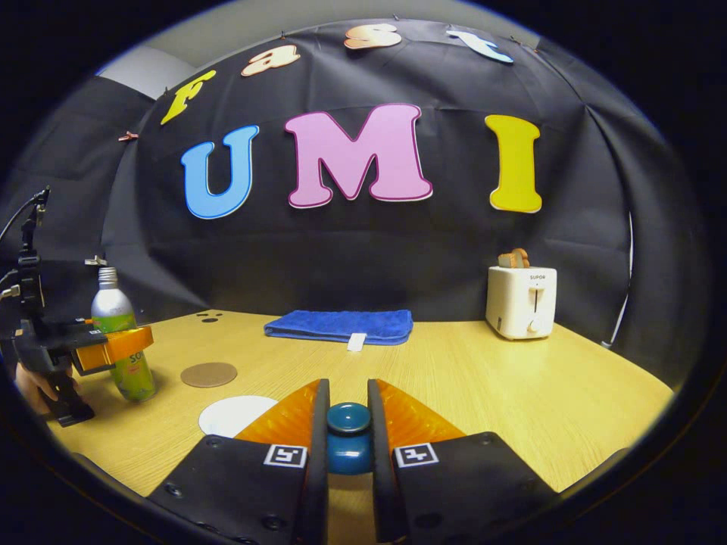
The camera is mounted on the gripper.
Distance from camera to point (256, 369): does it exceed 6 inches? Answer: yes
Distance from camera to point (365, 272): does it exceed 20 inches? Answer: yes
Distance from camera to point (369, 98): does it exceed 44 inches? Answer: no
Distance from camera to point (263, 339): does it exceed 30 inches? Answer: no
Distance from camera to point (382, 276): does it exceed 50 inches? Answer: no
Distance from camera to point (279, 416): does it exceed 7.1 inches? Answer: no
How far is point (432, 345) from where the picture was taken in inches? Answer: about 18.4 inches
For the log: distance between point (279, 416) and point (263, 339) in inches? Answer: about 18.9 inches
